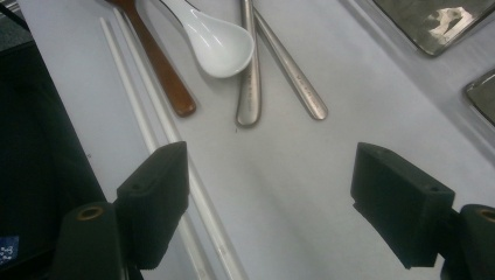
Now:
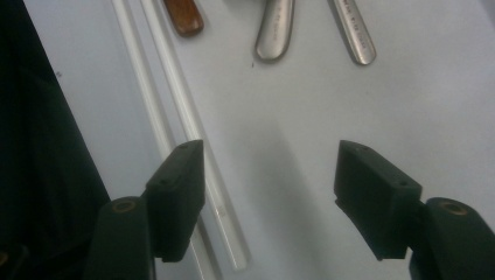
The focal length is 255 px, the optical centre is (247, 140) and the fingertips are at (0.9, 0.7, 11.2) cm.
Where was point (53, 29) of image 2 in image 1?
[85, 123]
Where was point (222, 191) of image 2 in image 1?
[222, 232]
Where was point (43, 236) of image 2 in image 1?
out of view
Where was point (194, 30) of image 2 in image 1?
[189, 111]
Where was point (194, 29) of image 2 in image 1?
[189, 111]
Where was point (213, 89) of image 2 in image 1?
[207, 152]
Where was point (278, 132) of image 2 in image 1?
[262, 179]
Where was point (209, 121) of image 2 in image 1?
[206, 177]
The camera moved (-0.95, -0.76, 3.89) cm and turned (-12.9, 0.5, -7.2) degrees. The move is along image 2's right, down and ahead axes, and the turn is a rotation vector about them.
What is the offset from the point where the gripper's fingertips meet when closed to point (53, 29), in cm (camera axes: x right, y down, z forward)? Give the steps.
Match in image 1: (85, 123)
Lens distortion: small
Without the rotation = (85, 123) rotated by (12.9, -0.5, 7.2) degrees = (81, 41)
Parallax in x = 81 − 53 = 28 px
Pixels from centre = 81 − 247 = -166 px
Depth = (focal length × move right − pixels from centre × move ahead) / parallax = (255 × (-0.95) − (-166) × 3.89) / 28 = (-242.25 − (-645.74)) / 28 = 403.49 / 28 = 14.4 cm
Right of the camera = (x − centre x) × depth / focal length = (53 − 247) × 14.4 / 255 = -11.0 cm
Down from the camera = (y − centre y) × depth / focal length = (29 − 140) × 14.4 / 255 = -6.3 cm
From the fingertips = (right, down, depth) − fingertips = (-11.0, -6.3, 14.4) − (0.9, 0.7, 11.2) = (-11.9, -7.0, 3.2) cm
Would the fingertips close on that exact spot? no
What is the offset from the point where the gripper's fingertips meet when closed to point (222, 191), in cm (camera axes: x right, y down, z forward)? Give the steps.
Match in image 1: (222, 232)
Lens distortion: small
Without the rotation = (222, 232) rotated by (12.9, -0.5, 7.2) degrees = (214, 168)
Parallax in y = 168 − 191 = -23 px
Pixels from centre = 168 − 140 = 28 px
Depth = (focal length × move down − pixels from centre × move ahead) / parallax = (255 × (-0.76) − 28 × 3.89) / (-23) = (-193.8 − 108.92) / (-23) = -302.72 / (-23) = 13.2 cm
Right of the camera = (x − centre x) × depth / focal length = (222 − 247) × 13.2 / 255 = -1.3 cm
Down from the camera = (y − centre y) × depth / focal length = (191 − 140) × 13.2 / 255 = 2.6 cm
From the fingertips = (right, down, depth) − fingertips = (-1.3, 2.6, 13.2) − (0.9, 0.7, 11.2) = (-2.2, 1.9, 2.0) cm
Would the fingertips close on that exact spot? no
